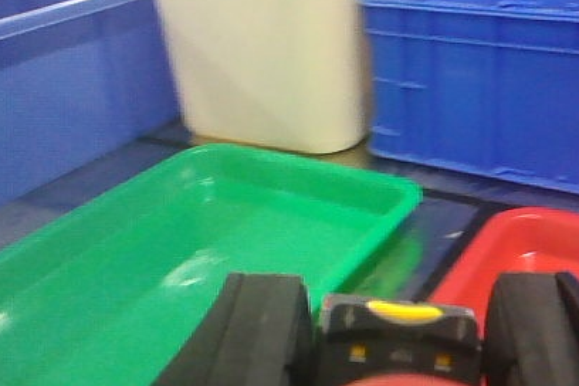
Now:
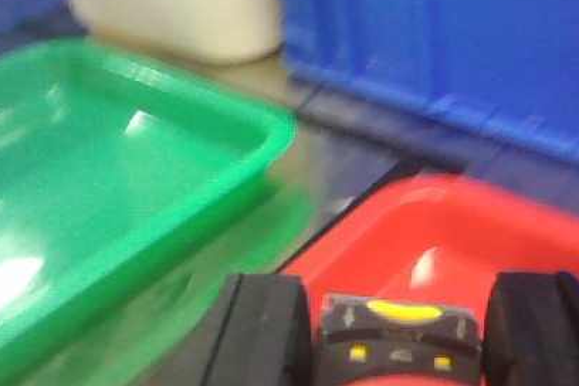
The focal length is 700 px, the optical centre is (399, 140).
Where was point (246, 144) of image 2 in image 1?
[384, 204]
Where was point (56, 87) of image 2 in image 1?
[210, 178]
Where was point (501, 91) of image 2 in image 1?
[545, 156]
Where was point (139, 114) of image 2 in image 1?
[285, 188]
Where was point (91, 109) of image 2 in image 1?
[244, 188]
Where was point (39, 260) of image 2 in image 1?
hidden
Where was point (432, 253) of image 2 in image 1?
[534, 251]
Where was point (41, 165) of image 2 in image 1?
[232, 224]
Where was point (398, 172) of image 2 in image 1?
[486, 211]
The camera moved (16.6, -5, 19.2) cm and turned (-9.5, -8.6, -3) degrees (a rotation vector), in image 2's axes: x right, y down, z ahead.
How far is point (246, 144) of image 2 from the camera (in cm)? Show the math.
Match in image 1: (384, 204)
Lens distortion: small
With the camera's turn undone = (384, 204) rotated by (9.5, 8.6, 3) degrees = (489, 89)
Shift in x = 489 - 246 = 243 px
Pixels from centre = 489 - 399 = 90 px
Depth = (focal length * move right - pixels from centre * move ahead) / shift = (700 * 16.6 - 90 * 19.2) / 243 = (11620 - 1728) / 243 = 9892 / 243 = 40.7 cm
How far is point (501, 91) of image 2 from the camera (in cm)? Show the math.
Match in image 1: (545, 156)
Lens distortion: small
With the camera's turn undone = (545, 156) rotated by (9.5, 8.6, 3) degrees = (663, 48)
Shift in x = 663 - 501 = 162 px
Pixels from centre = 663 - 399 = 264 px
Depth = (focal length * move right - pixels from centre * move ahead) / shift = (700 * 16.6 - 264 * 19.2) / 162 = (11620 - 5068.8) / 162 = 6551.2 / 162 = 40.4 cm
